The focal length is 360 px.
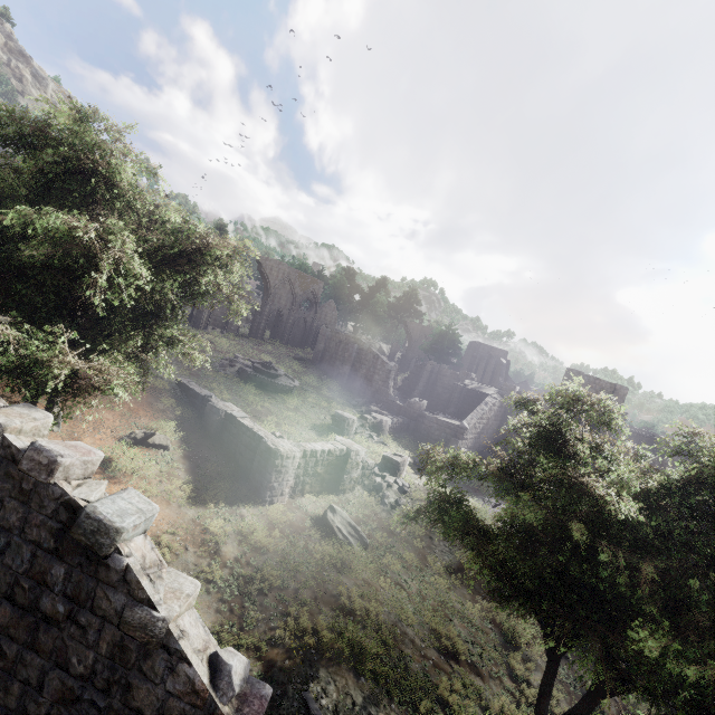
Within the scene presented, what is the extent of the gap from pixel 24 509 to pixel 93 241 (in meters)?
5.06

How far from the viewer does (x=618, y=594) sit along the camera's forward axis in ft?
23.3

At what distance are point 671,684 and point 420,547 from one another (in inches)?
431

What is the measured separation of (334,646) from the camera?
1007cm

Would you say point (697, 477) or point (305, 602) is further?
point (305, 602)

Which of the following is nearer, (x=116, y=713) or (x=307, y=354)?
(x=116, y=713)

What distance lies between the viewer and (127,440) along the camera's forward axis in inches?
565

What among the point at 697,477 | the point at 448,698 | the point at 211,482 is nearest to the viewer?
the point at 697,477

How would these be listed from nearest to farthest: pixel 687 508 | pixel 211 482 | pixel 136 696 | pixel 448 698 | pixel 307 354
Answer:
pixel 136 696 < pixel 687 508 < pixel 448 698 < pixel 211 482 < pixel 307 354

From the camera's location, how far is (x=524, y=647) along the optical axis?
13.0 metres

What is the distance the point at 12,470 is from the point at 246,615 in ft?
24.3

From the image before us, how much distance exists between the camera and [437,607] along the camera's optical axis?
1361cm

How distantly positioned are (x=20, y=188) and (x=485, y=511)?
1019 inches

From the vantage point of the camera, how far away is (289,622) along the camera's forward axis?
10086 mm

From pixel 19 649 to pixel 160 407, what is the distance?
1409cm

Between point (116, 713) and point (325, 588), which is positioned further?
point (325, 588)

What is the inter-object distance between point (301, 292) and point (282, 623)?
40.1m

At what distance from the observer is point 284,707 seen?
8.19 meters

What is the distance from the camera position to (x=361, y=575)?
13.5 metres

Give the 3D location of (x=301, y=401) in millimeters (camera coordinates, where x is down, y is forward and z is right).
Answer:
(3593, 29109, -4594)

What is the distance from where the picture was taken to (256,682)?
18.0 feet

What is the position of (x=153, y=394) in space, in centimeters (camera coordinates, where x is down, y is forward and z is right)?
(201, 1916, -1093)

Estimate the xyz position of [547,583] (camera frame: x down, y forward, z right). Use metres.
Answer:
(5.28, 8.35, 4.45)
